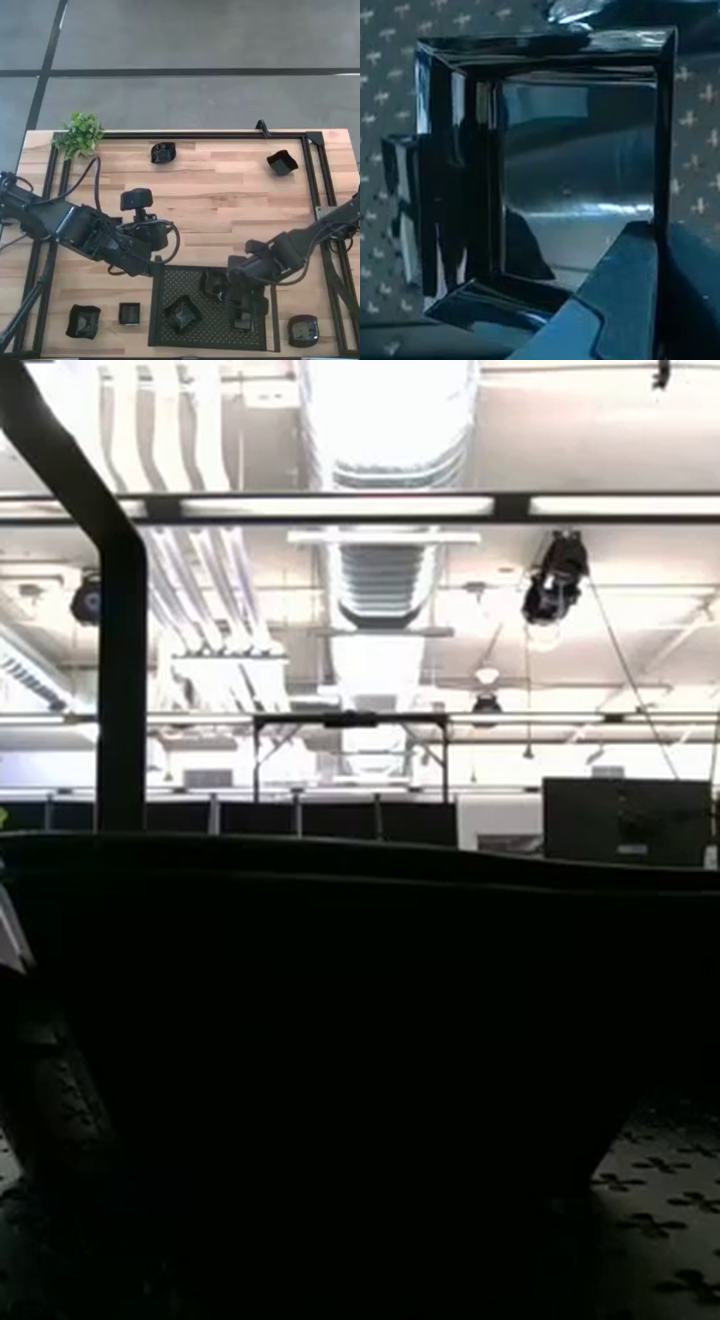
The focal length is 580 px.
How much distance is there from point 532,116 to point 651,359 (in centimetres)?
7.7

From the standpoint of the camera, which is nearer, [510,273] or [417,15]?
[510,273]

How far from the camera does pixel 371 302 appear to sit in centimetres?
26.2

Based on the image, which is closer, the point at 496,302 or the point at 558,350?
the point at 558,350

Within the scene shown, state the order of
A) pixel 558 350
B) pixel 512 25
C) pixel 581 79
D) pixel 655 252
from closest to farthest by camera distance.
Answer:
1. pixel 558 350
2. pixel 655 252
3. pixel 581 79
4. pixel 512 25

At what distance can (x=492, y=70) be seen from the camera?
126mm

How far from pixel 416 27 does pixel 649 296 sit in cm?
18.2

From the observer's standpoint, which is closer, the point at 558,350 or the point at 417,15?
the point at 558,350

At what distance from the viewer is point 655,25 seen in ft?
0.585

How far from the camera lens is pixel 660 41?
0.329 ft

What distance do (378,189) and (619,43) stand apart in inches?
6.64

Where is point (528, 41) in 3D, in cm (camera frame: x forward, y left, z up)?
(11.3, 0.2, 2.7)

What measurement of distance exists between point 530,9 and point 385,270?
0.410 feet

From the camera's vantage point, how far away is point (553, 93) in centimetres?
12.7

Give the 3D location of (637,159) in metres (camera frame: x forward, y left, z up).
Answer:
(0.122, -0.021, 0.004)

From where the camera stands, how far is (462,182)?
13.3 cm

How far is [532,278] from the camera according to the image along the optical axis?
0.137m

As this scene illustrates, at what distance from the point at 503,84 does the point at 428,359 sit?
163 mm

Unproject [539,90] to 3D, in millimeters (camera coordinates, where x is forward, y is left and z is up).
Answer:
(129, 0, 20)

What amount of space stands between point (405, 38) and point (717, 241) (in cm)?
14.2

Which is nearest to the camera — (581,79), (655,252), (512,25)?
(655,252)

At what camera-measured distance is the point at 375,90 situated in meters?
0.240

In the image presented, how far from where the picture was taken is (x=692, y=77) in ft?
0.653
